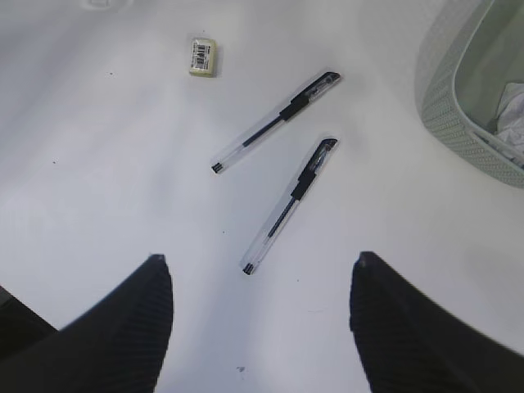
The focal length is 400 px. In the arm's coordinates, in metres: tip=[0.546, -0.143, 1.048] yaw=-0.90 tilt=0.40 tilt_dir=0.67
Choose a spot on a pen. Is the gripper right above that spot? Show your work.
Pen: pixel (264, 241)
Going straight down, the gripper lands at: (254, 201)
Offset right in the image ≈ 0.009 m
Offset up in the image ≈ -0.037 m
Image right, in the arm's axes = (cos(yaw), sin(yaw)) = (cos(-0.90), sin(-0.90)) = (0.622, -0.783)
Image up, in the arm's axes = (-sin(yaw), cos(yaw)) = (0.783, 0.622)
Move = offset right × image right + offset up × image up = 0.009 × (0.622, -0.783) + (-0.037) × (0.783, 0.622) = (-0.023, -0.030) m
New position = tip + move = (0.546, -0.143) + (-0.023, -0.030) = (0.523, -0.173) m
Distance to move = √((-0.023)² + (-0.030)²) = 0.038 m
Lined up (within 0.02 m)? 0.038 ≥ 0.02, so no
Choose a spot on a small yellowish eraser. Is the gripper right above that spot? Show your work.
Small yellowish eraser: pixel (202, 47)
Going straight down, the gripper lands at: (254, 201)
Offset right in the image ≈ -0.050 m
Offset up in the image ≈ 0.147 m
Image right, in the arm's axes = (cos(yaw), sin(yaw)) = (cos(-0.90), sin(-0.90)) = (0.622, -0.783)
Image up, in the arm's axes = (-sin(yaw), cos(yaw)) = (0.783, 0.622)
Move = offset right × image right + offset up × image up = -0.050 × (0.622, -0.783) + 0.147 × (0.783, 0.622) = (0.084, 0.131) m
New position = tip + move = (0.546, -0.143) + (0.084, 0.131) = (0.630, -0.012) m
Distance to move = √(0.084² + 0.131²) = 0.156 m
Lined up (within 0.02 m)? 0.156 ≥ 0.02, so no
